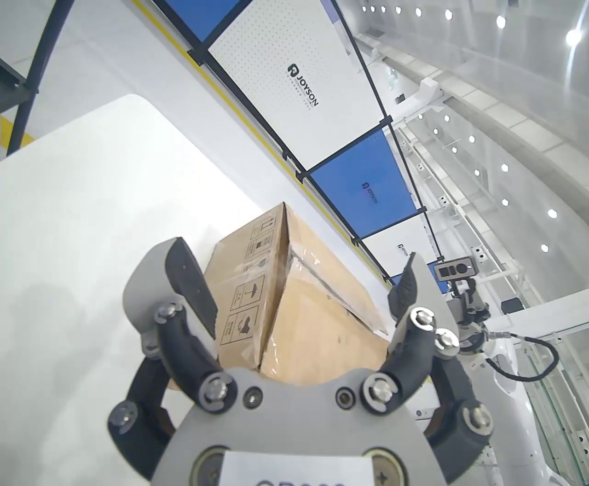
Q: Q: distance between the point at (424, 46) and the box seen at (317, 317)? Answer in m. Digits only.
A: 7.57
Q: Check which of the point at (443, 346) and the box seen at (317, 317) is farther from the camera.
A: box seen at (317, 317)
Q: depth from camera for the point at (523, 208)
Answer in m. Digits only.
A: 4.46
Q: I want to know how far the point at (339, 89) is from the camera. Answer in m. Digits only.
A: 2.03
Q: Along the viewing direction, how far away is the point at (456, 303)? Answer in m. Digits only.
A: 0.33
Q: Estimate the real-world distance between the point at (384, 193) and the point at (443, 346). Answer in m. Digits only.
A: 3.14
